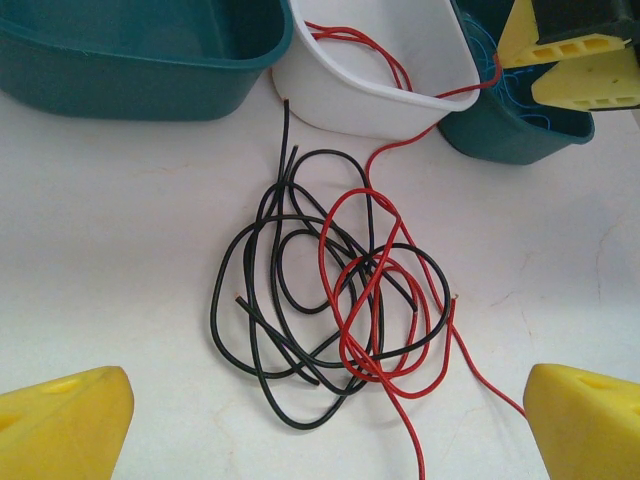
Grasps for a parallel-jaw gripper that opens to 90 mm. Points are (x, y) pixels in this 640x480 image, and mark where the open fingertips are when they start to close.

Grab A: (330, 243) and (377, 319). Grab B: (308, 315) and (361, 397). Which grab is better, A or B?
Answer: A

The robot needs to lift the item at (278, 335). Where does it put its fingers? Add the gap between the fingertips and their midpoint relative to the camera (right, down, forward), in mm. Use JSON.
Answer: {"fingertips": [[310, 322], [396, 252]], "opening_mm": 84, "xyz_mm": [23, 27, 242]}

